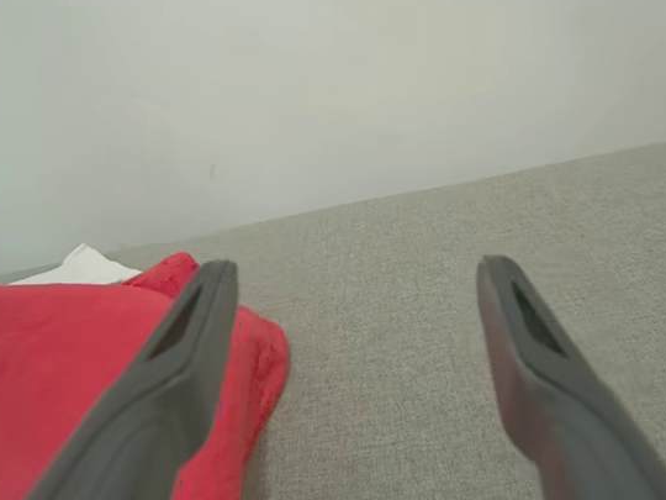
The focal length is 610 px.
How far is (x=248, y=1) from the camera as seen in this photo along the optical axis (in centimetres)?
53.1

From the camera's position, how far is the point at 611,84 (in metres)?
0.56

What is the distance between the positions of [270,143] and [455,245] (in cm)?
28.6

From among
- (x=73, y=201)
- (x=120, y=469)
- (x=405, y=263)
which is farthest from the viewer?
(x=73, y=201)

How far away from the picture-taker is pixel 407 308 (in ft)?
1.02

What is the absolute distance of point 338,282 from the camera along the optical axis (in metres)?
0.35

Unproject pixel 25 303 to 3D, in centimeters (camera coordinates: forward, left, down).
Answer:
(31.6, 15.4, 2.6)

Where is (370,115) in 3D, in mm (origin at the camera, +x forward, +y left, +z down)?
(576, -37, -129)

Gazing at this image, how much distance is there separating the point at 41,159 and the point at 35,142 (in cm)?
1.8

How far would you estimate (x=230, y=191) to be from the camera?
0.61 metres

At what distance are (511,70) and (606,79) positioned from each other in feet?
0.31

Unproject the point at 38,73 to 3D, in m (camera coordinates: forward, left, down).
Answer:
(0.563, 0.269, -0.162)

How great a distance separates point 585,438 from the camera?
7.3cm

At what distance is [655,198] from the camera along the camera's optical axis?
365mm

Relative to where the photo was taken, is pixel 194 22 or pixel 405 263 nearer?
pixel 405 263

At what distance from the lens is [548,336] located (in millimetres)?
90

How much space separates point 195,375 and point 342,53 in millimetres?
503

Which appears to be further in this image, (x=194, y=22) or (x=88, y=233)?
(x=88, y=233)

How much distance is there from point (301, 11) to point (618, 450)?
20.62 inches

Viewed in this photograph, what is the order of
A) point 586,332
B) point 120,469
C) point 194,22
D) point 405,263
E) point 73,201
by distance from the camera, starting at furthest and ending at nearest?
point 73,201 → point 194,22 → point 405,263 → point 586,332 → point 120,469

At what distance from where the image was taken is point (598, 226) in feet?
1.13

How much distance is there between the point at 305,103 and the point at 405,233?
23.8 centimetres

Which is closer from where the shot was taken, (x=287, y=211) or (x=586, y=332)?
(x=586, y=332)
